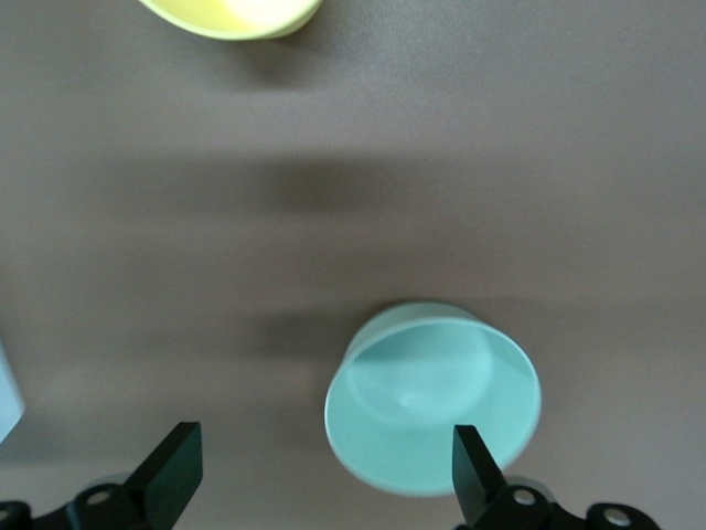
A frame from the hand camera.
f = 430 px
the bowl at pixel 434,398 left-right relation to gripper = Right
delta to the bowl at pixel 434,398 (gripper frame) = 63 mm to the right; 35 mm down; 122 mm forward
